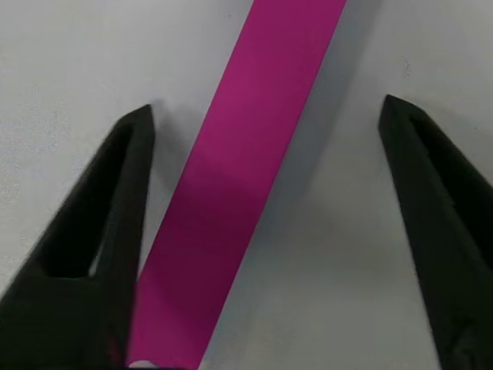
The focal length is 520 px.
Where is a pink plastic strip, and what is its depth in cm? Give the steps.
Location: (217, 203)
Opposite edges: (208, 112), (288, 144)
Apparent span = √((288 − 208)² + (144 − 112)²) = 86 px
True span ≈ 2.0 cm
Depth = focal length × true span / apparent span = 520 × 2.0 / 86 = 12.1 cm
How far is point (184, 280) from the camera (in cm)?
11.6
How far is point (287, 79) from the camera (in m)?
0.120
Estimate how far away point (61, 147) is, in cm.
13.4
